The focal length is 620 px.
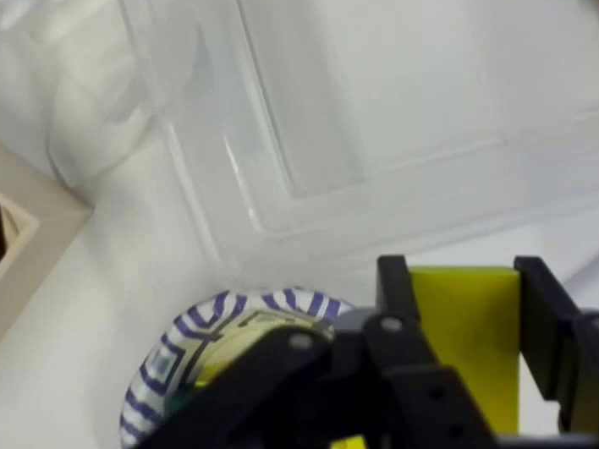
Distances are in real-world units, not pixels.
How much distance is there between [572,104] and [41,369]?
32.1 cm

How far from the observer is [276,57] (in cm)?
32.6

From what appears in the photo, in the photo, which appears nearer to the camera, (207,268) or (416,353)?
(416,353)

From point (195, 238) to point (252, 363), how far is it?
229 millimetres

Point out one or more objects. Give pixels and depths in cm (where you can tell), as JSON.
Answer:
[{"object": "flat-faced yellow-green block", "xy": [479, 345], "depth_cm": 16.1}, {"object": "clear plastic storage bin", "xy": [392, 49]}]

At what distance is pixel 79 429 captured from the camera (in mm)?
351

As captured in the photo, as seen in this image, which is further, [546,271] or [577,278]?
[577,278]

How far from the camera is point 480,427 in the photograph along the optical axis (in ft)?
0.29

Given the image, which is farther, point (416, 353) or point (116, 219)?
point (116, 219)

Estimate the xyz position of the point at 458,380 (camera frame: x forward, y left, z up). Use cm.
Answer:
(10.0, -2.6, -2.5)

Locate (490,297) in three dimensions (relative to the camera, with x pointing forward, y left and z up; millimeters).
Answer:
(160, -50, -19)

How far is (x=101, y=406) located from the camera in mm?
349

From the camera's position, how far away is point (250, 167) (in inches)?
13.05

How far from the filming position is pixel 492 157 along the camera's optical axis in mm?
326

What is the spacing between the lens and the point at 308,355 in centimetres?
11.5

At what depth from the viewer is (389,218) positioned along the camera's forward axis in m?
0.33

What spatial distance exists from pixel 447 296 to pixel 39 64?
0.856ft
